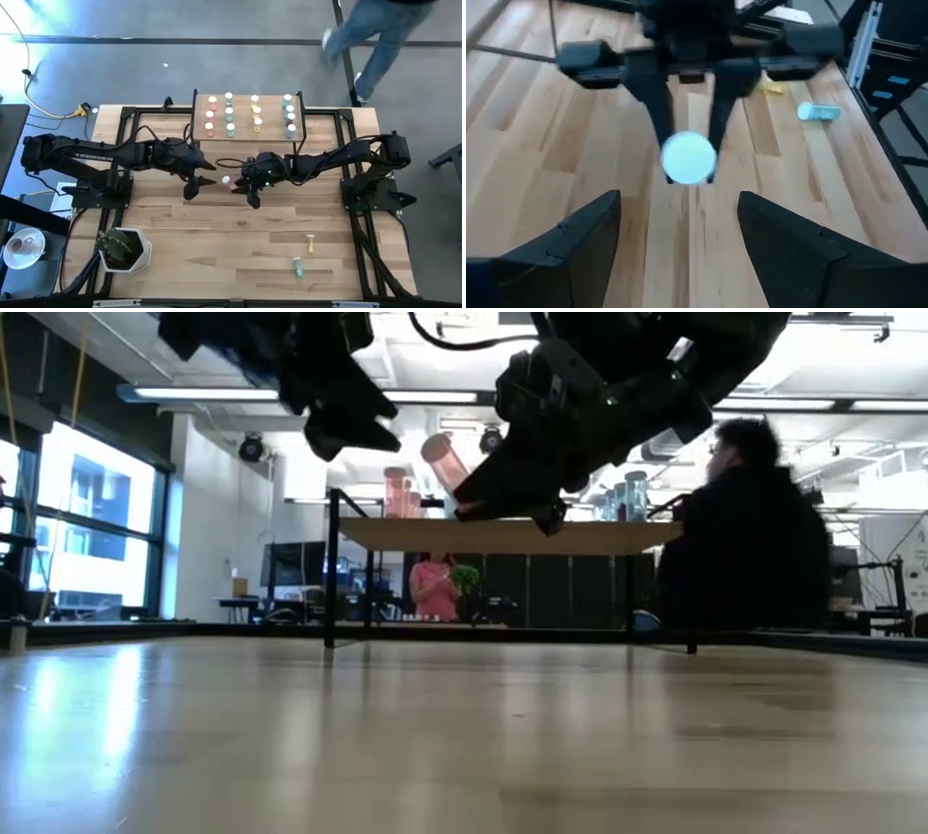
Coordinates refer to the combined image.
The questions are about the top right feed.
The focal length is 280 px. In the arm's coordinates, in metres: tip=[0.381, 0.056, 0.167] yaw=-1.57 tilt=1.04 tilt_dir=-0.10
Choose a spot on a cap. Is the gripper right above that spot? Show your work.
Cap: at (688, 158)
Going straight down, the gripper lands at: (640, 301)
Offset right in the picture ≈ 0.009 m
Offset up in the picture ≈ 0.041 m
Picture right, in the arm's axes = (cos(yaw), sin(yaw)) = (cos(-1.57), sin(-1.57)) = (0.001, -1.000)
Picture up, in the arm's axes = (-sin(yaw), cos(yaw)) = (1.000, 0.001)
Move = offset right * picture right + offset up * picture up = 0.009 * (0.001, -1.000) + 0.041 * (1.000, 0.001) = (0.041, -0.009) m
Target = tip + move = (0.381, 0.056) + (0.041, -0.009) = (0.422, 0.047) m
Distance to move = sqrt(0.041^2 + (-0.009)^2) = 0.042 m
Lined up (within 0.02 m)? 0.042 >= 0.02, so no
